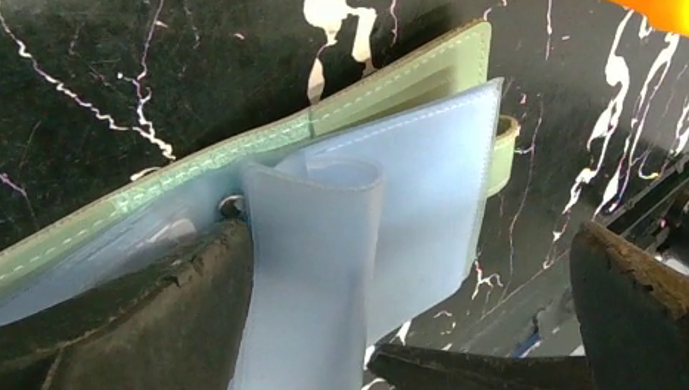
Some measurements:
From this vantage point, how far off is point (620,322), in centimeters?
10.8 cm.

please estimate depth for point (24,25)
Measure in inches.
4.1 in.

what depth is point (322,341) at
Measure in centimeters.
16.8 cm.

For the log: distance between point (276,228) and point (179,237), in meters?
0.021 m.

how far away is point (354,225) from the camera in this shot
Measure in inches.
5.9 in.

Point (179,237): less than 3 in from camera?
No.

